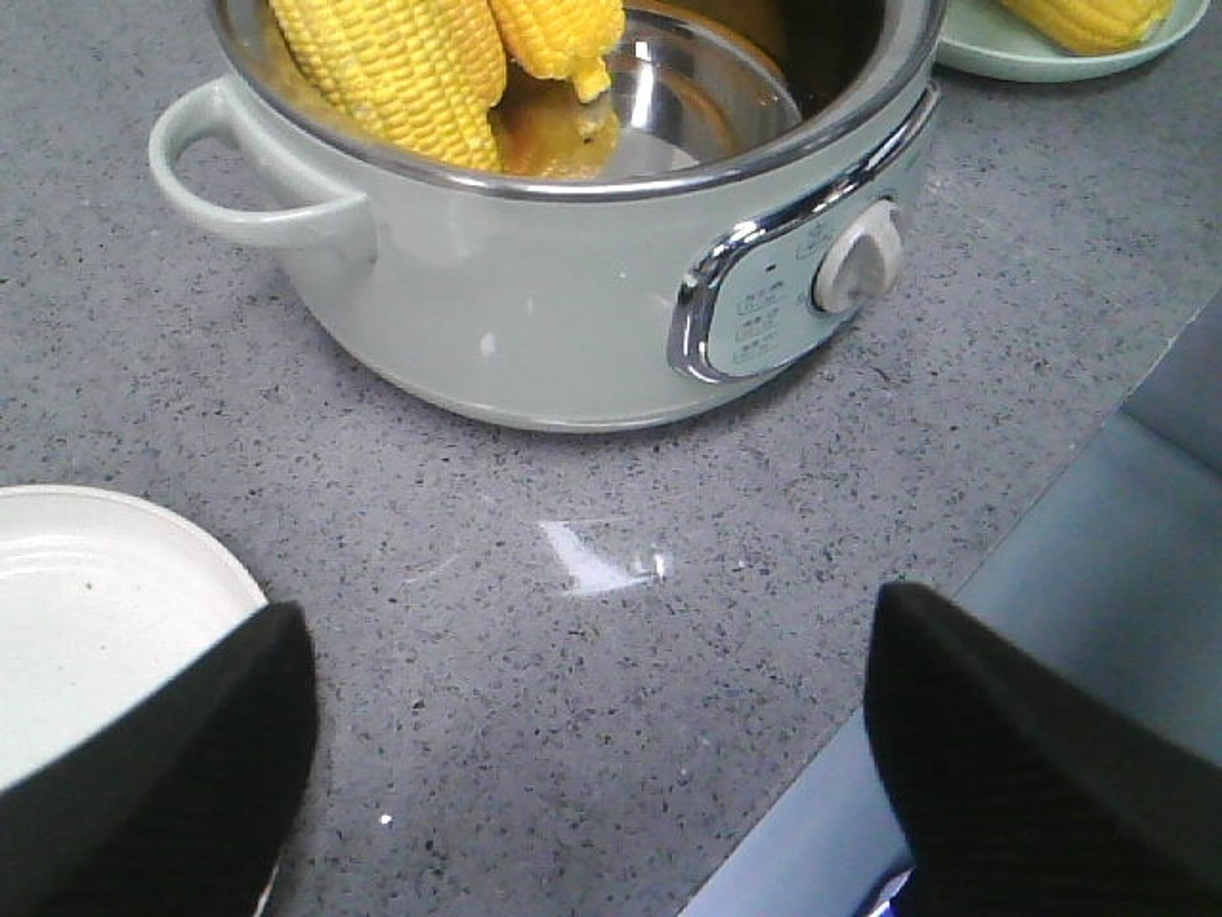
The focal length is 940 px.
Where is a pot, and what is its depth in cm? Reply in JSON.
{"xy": [625, 297], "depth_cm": 27.8}
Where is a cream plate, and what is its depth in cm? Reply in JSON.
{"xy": [986, 39], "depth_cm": 49.1}
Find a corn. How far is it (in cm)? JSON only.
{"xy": [558, 39], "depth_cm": 34.9}
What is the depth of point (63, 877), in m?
0.064
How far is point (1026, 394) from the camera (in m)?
0.380
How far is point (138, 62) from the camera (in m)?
0.495
